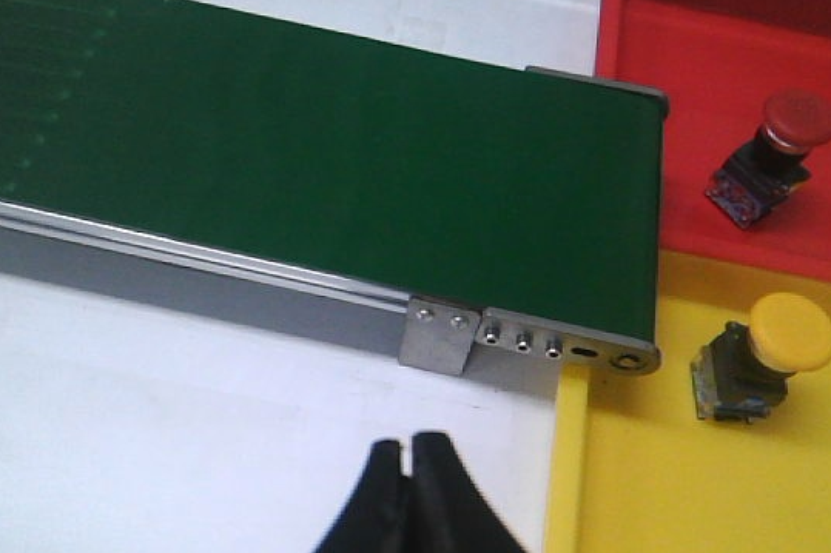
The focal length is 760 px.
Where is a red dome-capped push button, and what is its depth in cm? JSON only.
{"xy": [800, 120], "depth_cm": 39.2}
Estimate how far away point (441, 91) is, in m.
0.40
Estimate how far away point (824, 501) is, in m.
0.37
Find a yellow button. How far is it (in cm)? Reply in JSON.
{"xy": [794, 336], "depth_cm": 33.2}
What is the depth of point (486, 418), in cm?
38.4
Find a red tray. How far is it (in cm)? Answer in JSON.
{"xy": [719, 30], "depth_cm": 54.1}
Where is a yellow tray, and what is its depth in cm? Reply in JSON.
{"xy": [736, 546], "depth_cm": 35.9}
